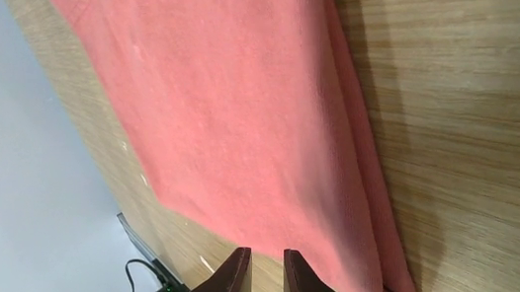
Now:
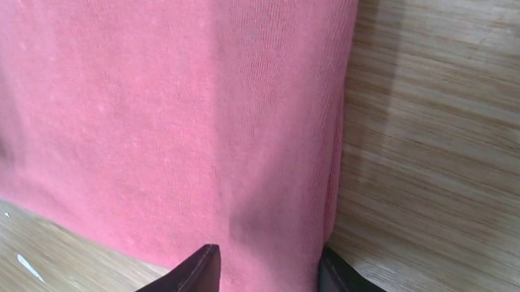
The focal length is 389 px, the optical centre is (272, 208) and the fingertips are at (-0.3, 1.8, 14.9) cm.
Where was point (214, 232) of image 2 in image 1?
[292, 219]
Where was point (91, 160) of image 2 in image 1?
[205, 169]
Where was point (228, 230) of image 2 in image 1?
[301, 216]
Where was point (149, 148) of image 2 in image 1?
[233, 151]
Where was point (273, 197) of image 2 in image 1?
[314, 177]
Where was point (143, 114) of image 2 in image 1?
[223, 122]
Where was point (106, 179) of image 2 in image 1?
[215, 183]
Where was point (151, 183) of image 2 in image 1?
[242, 181]
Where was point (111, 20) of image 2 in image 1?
[184, 52]
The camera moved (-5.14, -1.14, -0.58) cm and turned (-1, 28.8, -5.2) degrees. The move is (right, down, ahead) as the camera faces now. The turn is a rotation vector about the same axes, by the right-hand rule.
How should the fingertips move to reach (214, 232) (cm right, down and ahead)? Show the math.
Same point in image 1: (292, 219)
Lens distortion: small
Without the rotation = (292, 219) rotated by (1, -28.8, 5.2) degrees = (83, 205)
Parallax in x = 83 - 214 = -131 px
Pixels from centre = 83 - 272 = -189 px
Depth = (focal length * move right - pixels from centre * move ahead) / parallax = (389 * (-5.14) - (-189) * (-0.58)) / (-131) = (-1999.46 - 109.62) / (-131) = -2109.08 / (-131) = 16.1 cm
Right of the camera = (x - centre x) * depth / focal length = (214 - 272) * 16.1 / 389 = -2.4 cm
Down from the camera = (y - centre y) * depth / focal length = (232 - 208) * 16.1 / 389 = 1.0 cm
Offset = (right, down, depth) - fingertips = (-2.4, 1.0, 16.1) - (-0.3, 1.8, 14.9) = (-2.1, -0.8, 1.2) cm
Would the fingertips close on that exact spot? maybe
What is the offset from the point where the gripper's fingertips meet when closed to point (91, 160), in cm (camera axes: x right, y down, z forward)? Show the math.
Same point in image 1: (205, 169)
Lens distortion: small
Without the rotation = (205, 169) rotated by (1, -28.8, 5.2) degrees = (-33, 133)
Parallax in x = -33 - 91 = -124 px
Pixels from centre = -33 - 272 = -305 px
Depth = (focal length * move right - pixels from centre * move ahead) / parallax = (389 * (-5.14) - (-305) * (-0.58)) / (-124) = (-1999.46 - 176.9) / (-124) = -2176.36 / (-124) = 17.6 cm
Right of the camera = (x - centre x) * depth / focal length = (91 - 272) * 17.6 / 389 = -8.2 cm
Down from the camera = (y - centre y) * depth / focal length = (160 - 208) * 17.6 / 389 = -2.2 cm
Offset = (right, down, depth) - fingertips = (-8.2, -2.2, 17.6) - (-0.3, 1.8, 14.9) = (-7.9, -4.0, 2.7) cm
Would the fingertips close on that exact spot? no
